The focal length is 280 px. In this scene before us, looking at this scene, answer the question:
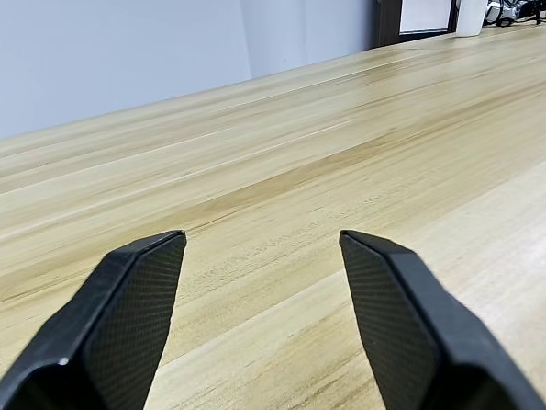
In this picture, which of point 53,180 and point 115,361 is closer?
point 115,361

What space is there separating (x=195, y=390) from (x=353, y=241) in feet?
0.30

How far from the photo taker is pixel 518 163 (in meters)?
0.24

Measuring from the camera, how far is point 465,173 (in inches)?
9.26

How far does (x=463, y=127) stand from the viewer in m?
0.32

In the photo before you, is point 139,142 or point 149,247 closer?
point 149,247

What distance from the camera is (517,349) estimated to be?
111 mm

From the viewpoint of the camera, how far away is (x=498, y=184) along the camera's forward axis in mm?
216

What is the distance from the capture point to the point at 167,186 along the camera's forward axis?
0.29 m

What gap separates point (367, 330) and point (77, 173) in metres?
0.41

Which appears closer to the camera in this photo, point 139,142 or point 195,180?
point 195,180

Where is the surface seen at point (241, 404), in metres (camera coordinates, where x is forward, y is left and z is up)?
(0.105, 0.012, -0.078)

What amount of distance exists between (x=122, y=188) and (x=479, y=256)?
31.4 cm

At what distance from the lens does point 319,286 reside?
0.15m

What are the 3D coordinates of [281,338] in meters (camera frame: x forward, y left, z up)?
(0.127, -0.004, -0.063)

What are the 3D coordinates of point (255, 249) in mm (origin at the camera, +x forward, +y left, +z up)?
(184, 12, -30)

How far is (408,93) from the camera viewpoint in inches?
19.10

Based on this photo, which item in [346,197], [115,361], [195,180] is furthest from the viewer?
[195,180]

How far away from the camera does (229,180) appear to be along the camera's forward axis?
28.1 cm

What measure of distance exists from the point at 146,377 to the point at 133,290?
0.081 feet

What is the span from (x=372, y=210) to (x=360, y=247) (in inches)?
5.29

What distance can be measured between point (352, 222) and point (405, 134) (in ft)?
0.59

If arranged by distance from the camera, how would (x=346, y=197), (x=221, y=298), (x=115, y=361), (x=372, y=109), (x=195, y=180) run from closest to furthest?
(x=115, y=361) → (x=221, y=298) → (x=346, y=197) → (x=195, y=180) → (x=372, y=109)
